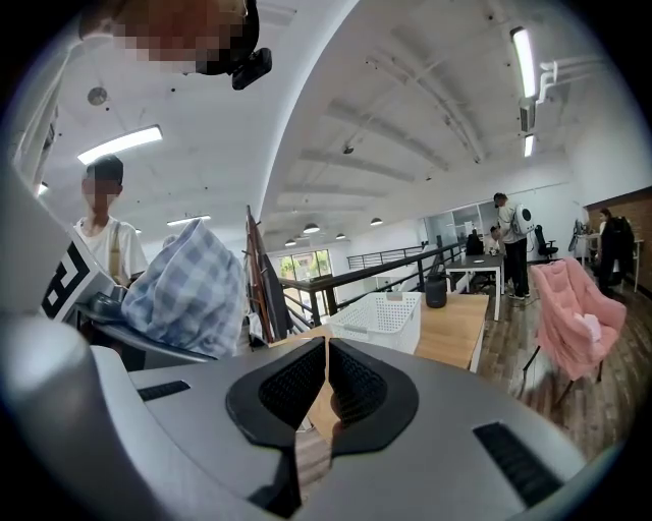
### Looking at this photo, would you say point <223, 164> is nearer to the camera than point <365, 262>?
Yes

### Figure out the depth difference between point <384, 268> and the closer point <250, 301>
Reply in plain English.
About 0.29 m further away.

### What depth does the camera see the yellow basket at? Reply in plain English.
This photo doesn't show any yellow basket.

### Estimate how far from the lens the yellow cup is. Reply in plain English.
The camera can't see the yellow cup from here.

